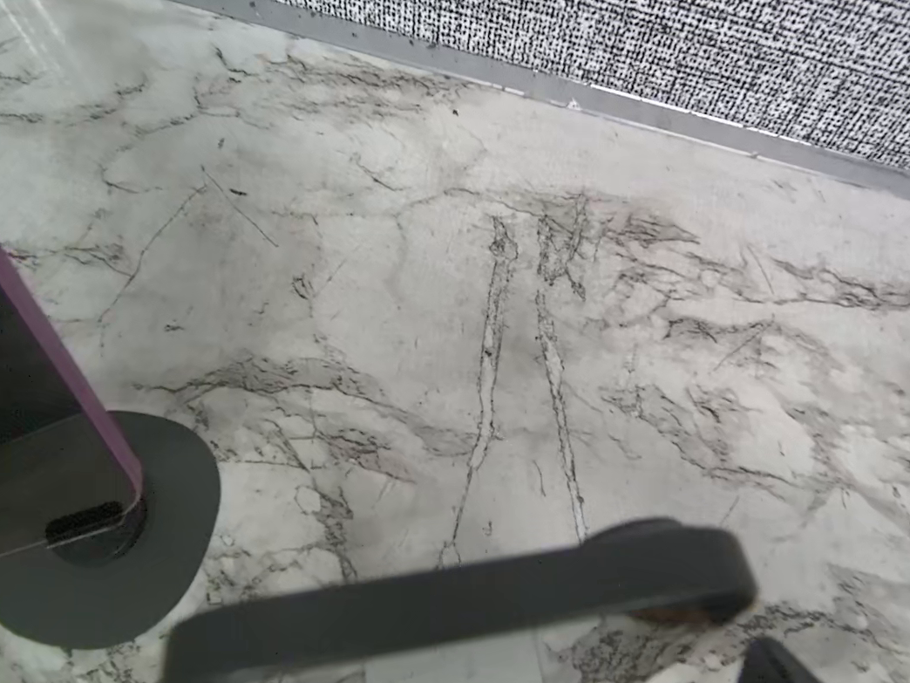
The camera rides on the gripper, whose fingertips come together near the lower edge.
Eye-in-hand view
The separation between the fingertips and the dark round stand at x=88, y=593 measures nineteen centimetres.
